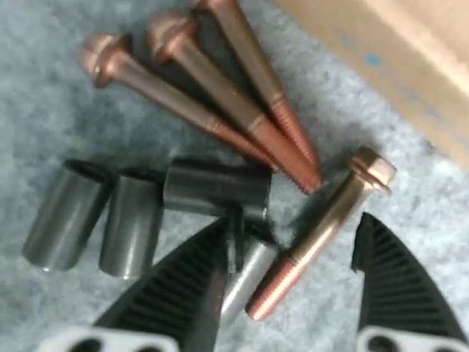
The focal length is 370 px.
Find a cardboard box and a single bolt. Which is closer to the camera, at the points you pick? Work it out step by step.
Cardboard box: at (394, 56), depth ≈ 9.1 cm
Single bolt: at (328, 229), depth ≈ 12.8 cm
Compare the depths: 9.1 < 12.8
Closer: cardboard box
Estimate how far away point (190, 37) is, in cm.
11.9
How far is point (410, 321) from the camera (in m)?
0.081
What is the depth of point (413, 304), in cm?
8.6
